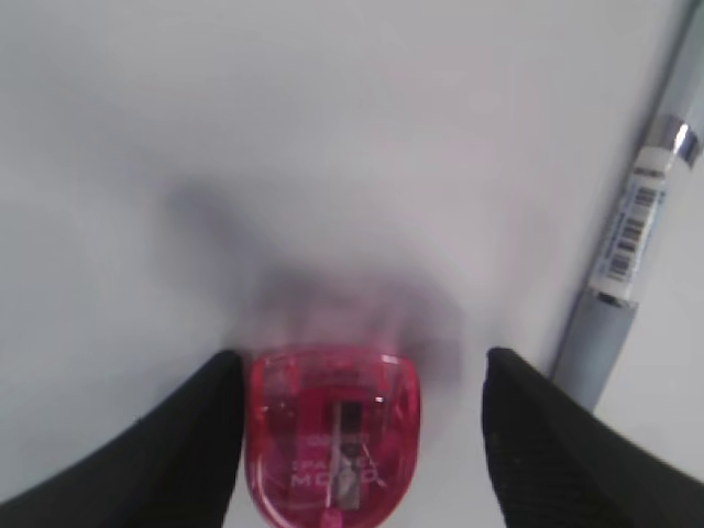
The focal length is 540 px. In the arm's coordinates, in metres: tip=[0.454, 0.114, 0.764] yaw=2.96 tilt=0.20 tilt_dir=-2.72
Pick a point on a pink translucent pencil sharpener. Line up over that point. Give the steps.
Pink translucent pencil sharpener: pixel (332, 433)
Going straight down, the gripper lands at: (362, 388)
Gap right in the image: about -0.008 m
Gap up in the image: about -0.004 m
Image right, in the arm's axes = (cos(yaw), sin(yaw)) = (cos(2.96), sin(2.96)) = (-0.984, 0.181)
Image up, in the arm's axes = (-sin(yaw), cos(yaw)) = (-0.181, -0.984)
Move = gap right * image right + gap up * image up = -0.008 * (-0.984, 0.181) + (-0.004) * (-0.181, -0.984) = (0.009, 0.002) m
Target = tip + move = (0.454, 0.114) + (0.009, 0.002) = (0.463, 0.116) m
Length of the move = sqrt(0.009^2 + 0.002^2) = 0.009 m
Lined up to begin with (within 0.02 m)? 0.009 < 0.02, so yes
